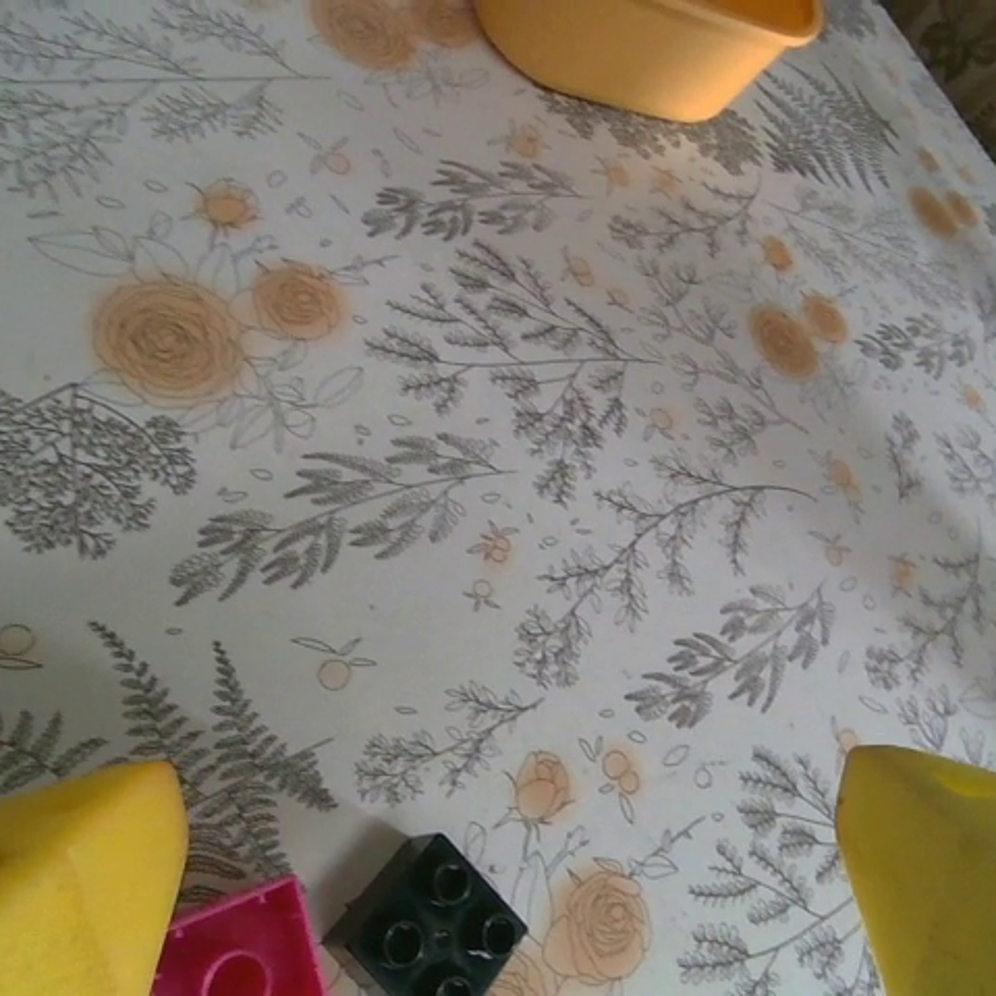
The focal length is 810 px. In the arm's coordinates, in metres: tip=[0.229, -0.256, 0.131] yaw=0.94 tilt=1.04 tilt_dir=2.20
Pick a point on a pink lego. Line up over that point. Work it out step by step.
Pink lego: at (245, 945)
Spot straight below the gripper: (273, 872)
Error right in the picture ≈ -0.008 m
Error up in the picture ≈ -0.014 m
Picture right, in the arm's axes = (cos(yaw), sin(yaw)) = (cos(0.94), sin(0.94)) = (0.590, 0.808)
Picture up, in the arm's axes = (-sin(yaw), cos(yaw)) = (-0.808, 0.590)
Move = error right × picture right + error up × picture up = -0.008 × (0.590, 0.808) + (-0.014) × (-0.808, 0.590) = (0.007, -0.015) m
Goal = tip + move = (0.229, -0.256) + (0.007, -0.015) = (0.236, -0.271) m
Length of the move = √(0.007² + (-0.015)²) = 0.017 m
Lined up already (within 0.02 m)? 0.017 < 0.02, so yes
